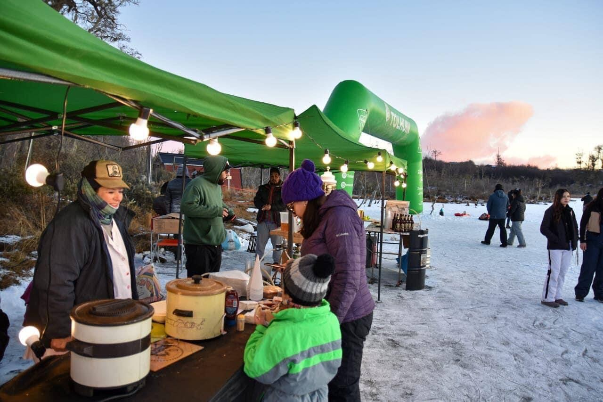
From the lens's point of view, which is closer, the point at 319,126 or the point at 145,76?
the point at 145,76

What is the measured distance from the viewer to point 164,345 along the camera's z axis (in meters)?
1.85

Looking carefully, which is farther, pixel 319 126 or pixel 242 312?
pixel 319 126

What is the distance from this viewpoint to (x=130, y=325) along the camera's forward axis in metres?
1.33

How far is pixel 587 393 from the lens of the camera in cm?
343

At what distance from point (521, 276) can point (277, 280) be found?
547 cm

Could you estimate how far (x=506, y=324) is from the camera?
5.16 m

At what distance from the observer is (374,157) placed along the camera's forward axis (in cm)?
641

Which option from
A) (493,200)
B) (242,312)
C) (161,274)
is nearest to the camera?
(242,312)

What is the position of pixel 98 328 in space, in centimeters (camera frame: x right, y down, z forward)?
(-70, 44, 130)

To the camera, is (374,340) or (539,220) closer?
(374,340)

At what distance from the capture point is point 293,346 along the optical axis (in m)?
1.61

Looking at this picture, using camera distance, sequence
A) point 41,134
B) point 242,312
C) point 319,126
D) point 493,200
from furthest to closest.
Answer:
1. point 493,200
2. point 319,126
3. point 41,134
4. point 242,312

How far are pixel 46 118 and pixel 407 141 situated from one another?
14.1m

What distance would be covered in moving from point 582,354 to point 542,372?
2.88 feet

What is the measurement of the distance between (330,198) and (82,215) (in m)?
1.37

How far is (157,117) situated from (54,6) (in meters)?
15.6

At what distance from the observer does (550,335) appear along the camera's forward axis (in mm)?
4797

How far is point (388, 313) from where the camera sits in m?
5.45

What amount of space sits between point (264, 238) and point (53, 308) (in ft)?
18.1

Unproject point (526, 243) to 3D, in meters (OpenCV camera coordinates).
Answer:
(7.83, 1.49, 13.15)

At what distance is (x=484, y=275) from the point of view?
8078mm

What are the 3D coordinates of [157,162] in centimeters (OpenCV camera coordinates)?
(-1224, -324, 3203)
